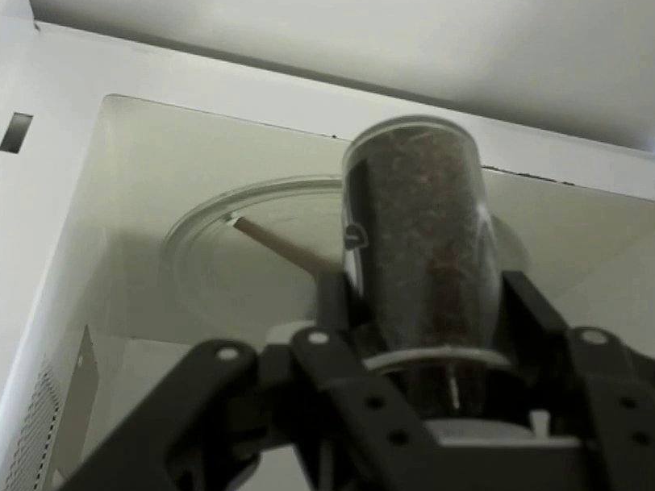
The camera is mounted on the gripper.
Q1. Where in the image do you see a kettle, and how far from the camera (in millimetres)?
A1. Not in view

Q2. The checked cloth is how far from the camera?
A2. Not in frame

Q3. Where in the image can you see the spice bottle?
A3. 421,218

